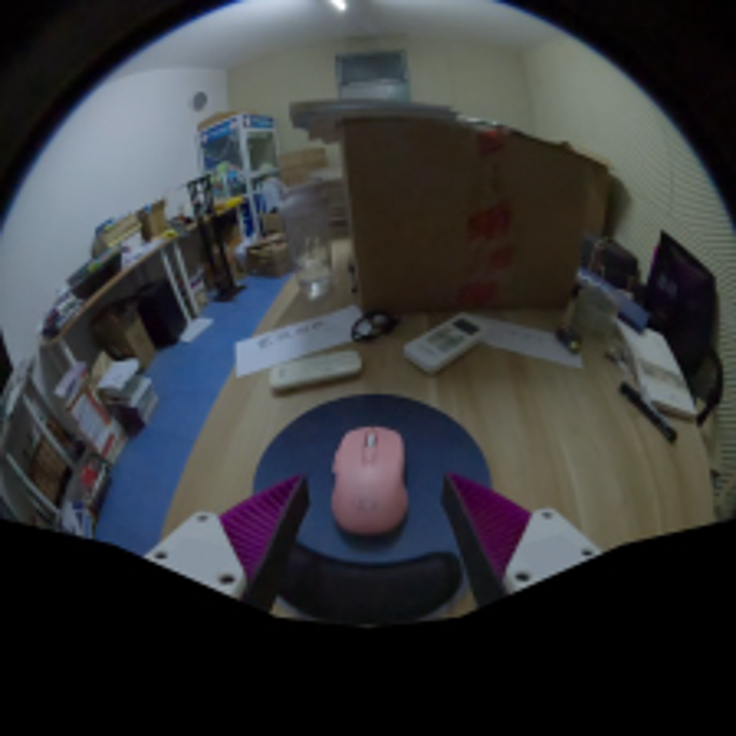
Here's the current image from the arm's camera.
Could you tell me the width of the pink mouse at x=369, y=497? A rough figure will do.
approximately 53 mm
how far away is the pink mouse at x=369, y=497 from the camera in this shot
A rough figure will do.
approximately 206 mm
